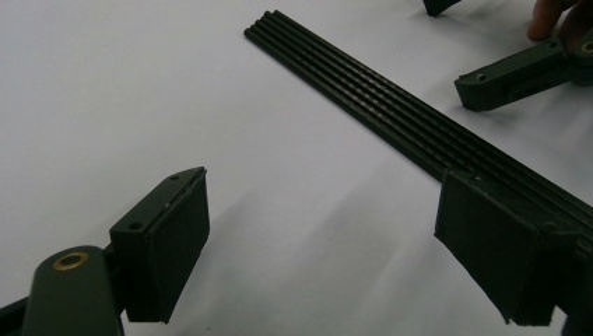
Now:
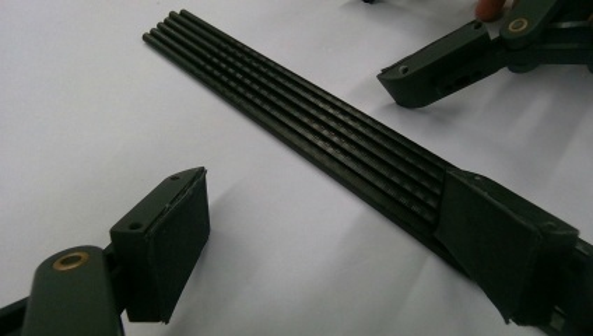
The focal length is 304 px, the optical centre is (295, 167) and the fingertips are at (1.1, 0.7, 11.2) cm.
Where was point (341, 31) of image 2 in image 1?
[412, 39]
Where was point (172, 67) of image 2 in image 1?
[271, 60]
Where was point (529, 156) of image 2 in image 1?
[579, 159]
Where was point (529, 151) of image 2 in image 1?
[579, 155]
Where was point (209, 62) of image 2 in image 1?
[304, 58]
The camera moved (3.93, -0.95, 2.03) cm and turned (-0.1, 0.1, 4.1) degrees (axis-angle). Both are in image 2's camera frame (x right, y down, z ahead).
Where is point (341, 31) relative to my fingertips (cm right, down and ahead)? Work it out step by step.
In image 1: (412, 39)
Lens distortion: small
Corrected for the turn = (412, 39) rotated by (0.1, -0.1, -4.1) degrees = (402, 30)
Disparity in x = 402 - 341 = 61 px
Pixels from centre = 402 - 295 = 107 px
Depth = (focal length · move right - pixels from centre · move ahead) / disparity = (304 · 3.93 - 107 · 2.03) / 61 = (1194.72 - 217.21) / 61 = 977.51 / 61 = 16.0 cm
Right of the camera = (x - centre x) · depth / focal length = (341 - 295) · 16.0 / 304 = 2.4 cm
Down from the camera = (y - centre y) · depth / focal length = (31 - 167) · 16.0 / 304 = -7.2 cm
Offset = (right, down, depth) - fingertips = (2.4, -7.2, 16.0) - (1.1, 0.7, 11.2) = (1.3, -7.9, 4.8) cm
Would the fingertips close on that exact spot? no
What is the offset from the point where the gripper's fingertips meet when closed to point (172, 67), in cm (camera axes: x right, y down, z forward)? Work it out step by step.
In image 1: (271, 60)
Lens distortion: small
Corrected for the turn = (271, 60) rotated by (0.1, -0.1, -4.1) degrees = (263, 61)
Disparity in x = 263 - 172 = 91 px
Pixels from centre = 263 - 295 = -32 px
Depth = (focal length · move right - pixels from centre · move ahead) / disparity = (304 · 3.93 - (-32) · 2.03) / 91 = (1194.72 - (-64.96)) / 91 = 1259.68 / 91 = 13.8 cm
Right of the camera = (x - centre x) · depth / focal length = (172 - 295) · 13.8 / 304 = -5.6 cm
Down from the camera = (y - centre y) · depth / focal length = (67 - 167) · 13.8 / 304 = -4.5 cm
Offset = (right, down, depth) - fingertips = (-5.6, -4.5, 13.8) - (1.1, 0.7, 11.2) = (-6.7, -5.2, 2.6) cm
Would the fingertips close on that exact spot? no
